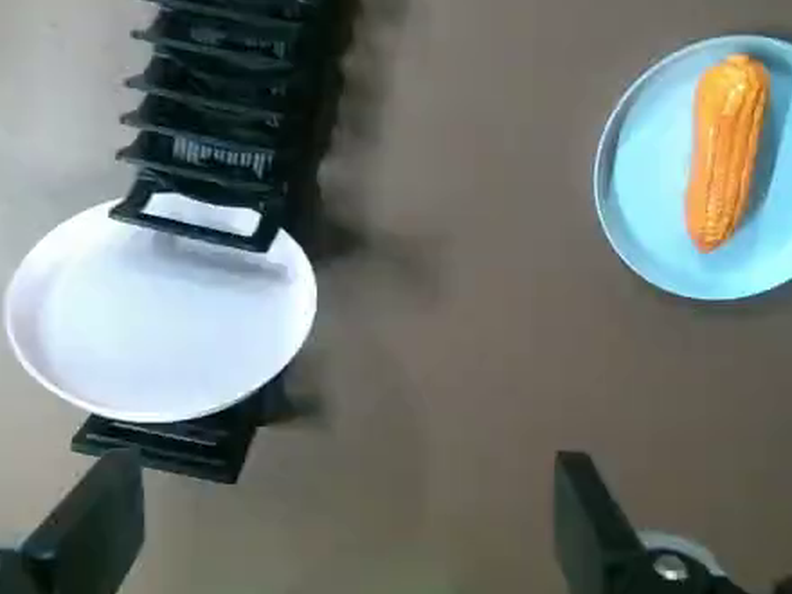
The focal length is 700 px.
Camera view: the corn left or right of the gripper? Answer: Right.
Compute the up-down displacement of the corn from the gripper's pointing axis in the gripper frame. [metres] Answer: Up by 0.062 m.
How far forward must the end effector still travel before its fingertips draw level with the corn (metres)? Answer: About 0.307 m.
